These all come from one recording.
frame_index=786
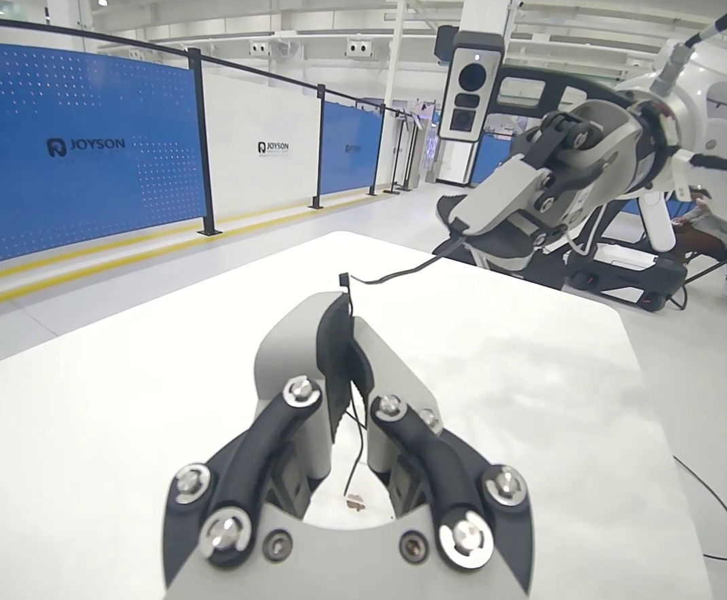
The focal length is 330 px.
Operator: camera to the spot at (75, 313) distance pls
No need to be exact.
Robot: Looks like 1.4m.
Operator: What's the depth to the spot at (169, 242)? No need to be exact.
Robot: 2.2m or so.
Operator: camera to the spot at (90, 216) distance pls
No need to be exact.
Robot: 1.7m from the camera.
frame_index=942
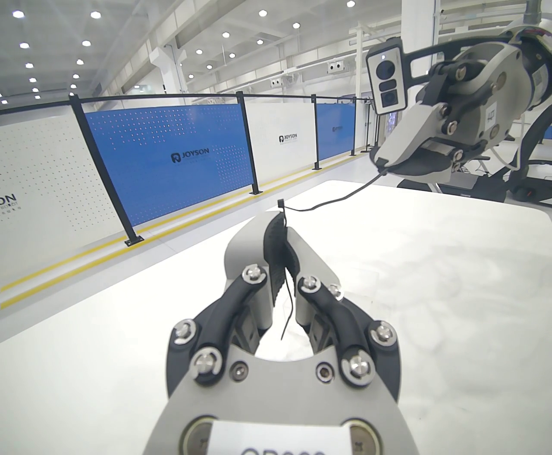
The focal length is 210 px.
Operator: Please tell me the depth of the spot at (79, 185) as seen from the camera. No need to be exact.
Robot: It's 1.4m away.
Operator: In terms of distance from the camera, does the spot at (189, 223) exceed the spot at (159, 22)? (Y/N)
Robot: N
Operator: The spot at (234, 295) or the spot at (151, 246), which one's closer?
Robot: Going with the spot at (234, 295).
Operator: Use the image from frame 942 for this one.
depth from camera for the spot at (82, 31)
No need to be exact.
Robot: 3.2m.
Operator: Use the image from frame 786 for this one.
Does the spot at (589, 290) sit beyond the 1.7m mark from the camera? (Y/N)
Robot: Y
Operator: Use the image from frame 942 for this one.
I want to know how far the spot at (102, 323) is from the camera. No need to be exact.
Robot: The camera is 0.3m from the spot at (102, 323).
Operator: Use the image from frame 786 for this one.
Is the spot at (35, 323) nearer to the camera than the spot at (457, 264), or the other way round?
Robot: Closer: the spot at (457, 264)
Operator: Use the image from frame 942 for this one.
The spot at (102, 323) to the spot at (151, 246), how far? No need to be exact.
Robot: About 1.7m.
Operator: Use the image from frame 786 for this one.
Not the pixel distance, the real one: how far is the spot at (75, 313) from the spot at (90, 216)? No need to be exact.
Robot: It comes to 0.6m.
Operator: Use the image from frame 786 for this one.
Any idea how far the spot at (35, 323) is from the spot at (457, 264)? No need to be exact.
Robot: Estimated: 1.7m.
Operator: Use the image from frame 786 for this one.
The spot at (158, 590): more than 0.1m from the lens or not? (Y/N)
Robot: Y
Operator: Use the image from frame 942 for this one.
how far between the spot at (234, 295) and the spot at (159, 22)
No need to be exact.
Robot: roughly 6.1m
